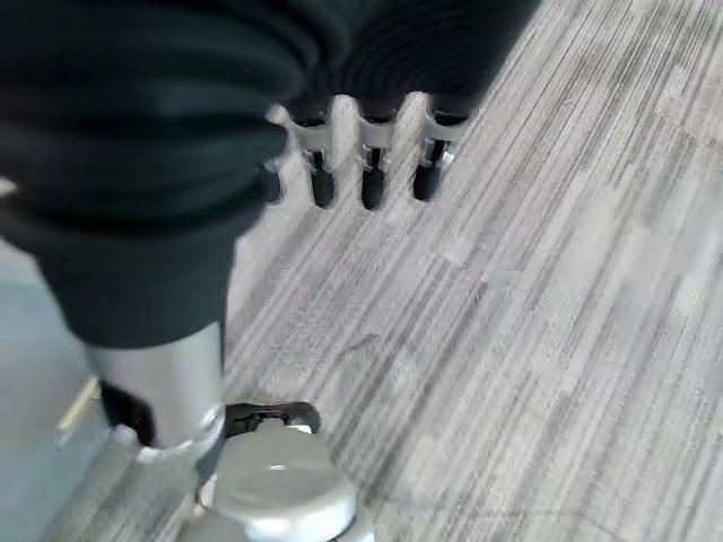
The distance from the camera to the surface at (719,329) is 54.1 cm.
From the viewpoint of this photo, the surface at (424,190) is 18.3 cm away.
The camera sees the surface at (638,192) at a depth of 58.3 cm.
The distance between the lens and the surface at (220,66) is 4.3 cm.
